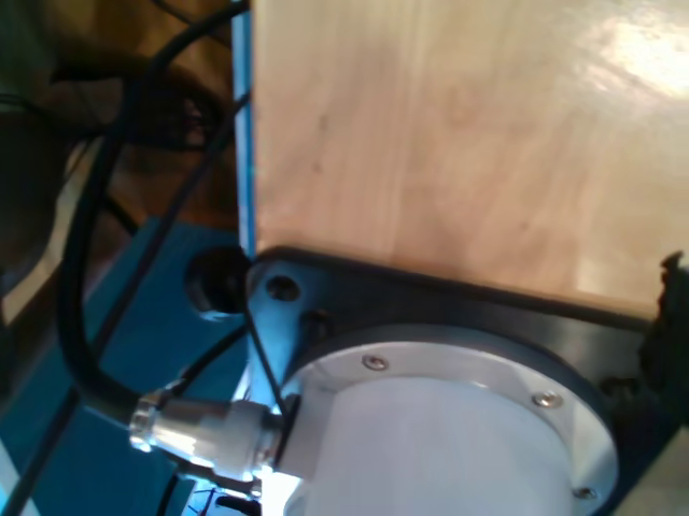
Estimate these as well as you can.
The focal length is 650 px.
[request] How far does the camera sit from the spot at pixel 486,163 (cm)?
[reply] The z-distance from the camera to the spot at pixel 486,163 is 17.0 cm.
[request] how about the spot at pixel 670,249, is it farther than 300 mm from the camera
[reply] No
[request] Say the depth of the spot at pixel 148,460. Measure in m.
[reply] The estimated depth of the spot at pixel 148,460 from the camera is 0.983 m.
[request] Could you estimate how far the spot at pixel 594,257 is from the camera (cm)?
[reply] The spot at pixel 594,257 appears at a camera distance of 18.1 cm.
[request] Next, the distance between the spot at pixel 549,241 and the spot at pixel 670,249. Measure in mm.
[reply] Measured in 3D, the distance from the spot at pixel 549,241 to the spot at pixel 670,249 is 30 mm.
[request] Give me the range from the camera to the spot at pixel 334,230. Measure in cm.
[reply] In this image, the depth of the spot at pixel 334,230 is roughly 19.6 cm.
